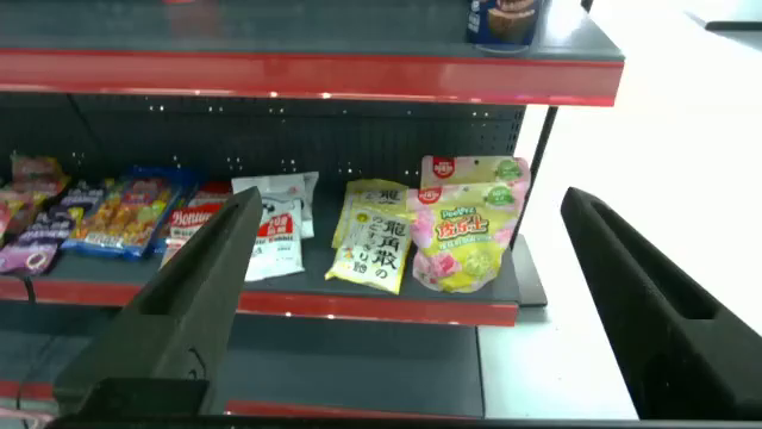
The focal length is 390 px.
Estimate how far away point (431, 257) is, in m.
0.620
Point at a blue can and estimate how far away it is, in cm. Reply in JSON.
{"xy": [501, 18], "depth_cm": 33.4}
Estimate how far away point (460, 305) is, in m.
0.664
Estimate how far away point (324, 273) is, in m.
0.691
